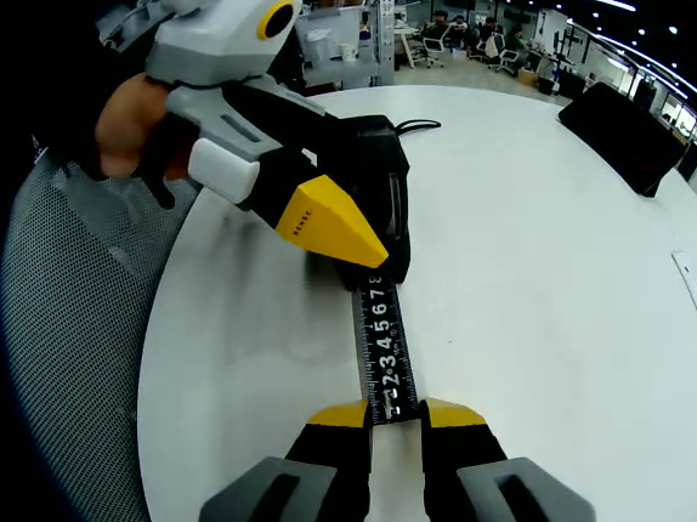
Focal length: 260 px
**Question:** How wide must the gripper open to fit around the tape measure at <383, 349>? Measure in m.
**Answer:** 0.024

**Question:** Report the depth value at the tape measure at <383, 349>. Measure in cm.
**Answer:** 12.2

